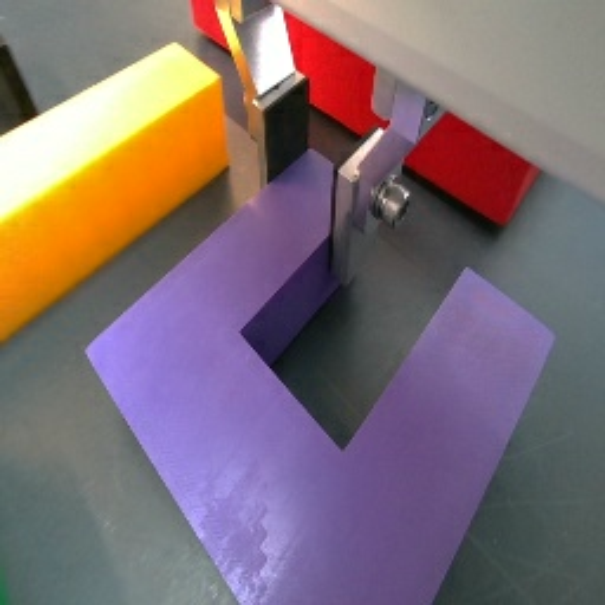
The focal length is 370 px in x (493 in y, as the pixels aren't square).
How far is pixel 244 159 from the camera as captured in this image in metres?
0.20

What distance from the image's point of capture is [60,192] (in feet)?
0.45

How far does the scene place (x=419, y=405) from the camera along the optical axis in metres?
0.11

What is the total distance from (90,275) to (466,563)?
16.6 cm

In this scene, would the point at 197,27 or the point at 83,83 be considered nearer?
the point at 83,83

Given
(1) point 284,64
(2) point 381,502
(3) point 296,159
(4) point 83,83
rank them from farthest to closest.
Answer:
(4) point 83,83 > (3) point 296,159 > (1) point 284,64 > (2) point 381,502

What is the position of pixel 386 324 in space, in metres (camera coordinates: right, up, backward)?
(0.036, -0.007, -0.149)

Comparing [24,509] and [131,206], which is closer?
[24,509]

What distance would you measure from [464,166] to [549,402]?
0.08 meters

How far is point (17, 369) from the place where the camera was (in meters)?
0.14

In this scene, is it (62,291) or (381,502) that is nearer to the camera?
(381,502)

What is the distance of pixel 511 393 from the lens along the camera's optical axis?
11.0 cm

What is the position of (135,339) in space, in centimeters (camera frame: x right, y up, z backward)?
(-5.1, -0.9, -11.8)

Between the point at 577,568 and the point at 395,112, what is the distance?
11.6cm

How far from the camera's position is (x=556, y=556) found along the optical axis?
0.11 metres

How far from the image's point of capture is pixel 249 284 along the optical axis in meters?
0.13

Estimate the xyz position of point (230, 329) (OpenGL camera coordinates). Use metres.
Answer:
(-0.021, -0.007, -0.119)

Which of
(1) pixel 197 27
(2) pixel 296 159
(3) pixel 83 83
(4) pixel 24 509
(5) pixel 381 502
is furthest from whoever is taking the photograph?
(1) pixel 197 27

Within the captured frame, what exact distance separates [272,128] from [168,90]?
5.5 cm

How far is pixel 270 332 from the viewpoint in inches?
5.35

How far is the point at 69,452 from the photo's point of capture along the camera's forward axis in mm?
125

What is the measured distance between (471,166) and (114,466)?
6.63 inches

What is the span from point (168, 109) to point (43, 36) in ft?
0.63
